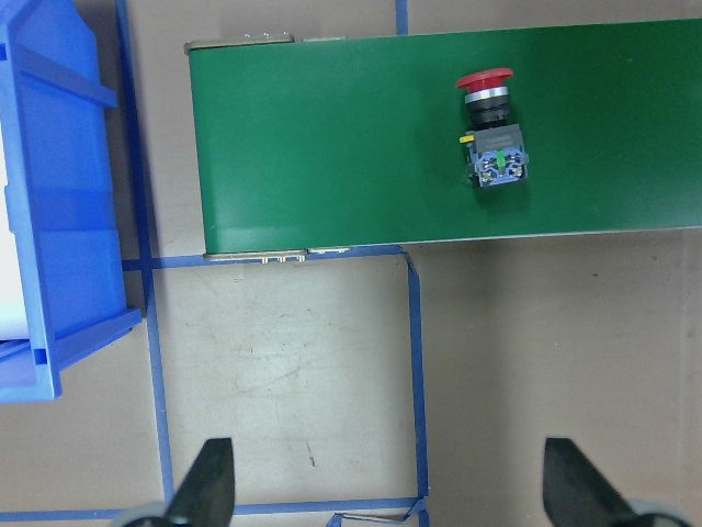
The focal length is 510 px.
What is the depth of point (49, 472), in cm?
48.5
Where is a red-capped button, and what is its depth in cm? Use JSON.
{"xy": [486, 79], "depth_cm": 35.5}
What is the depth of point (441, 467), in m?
0.475
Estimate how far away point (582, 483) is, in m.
0.120
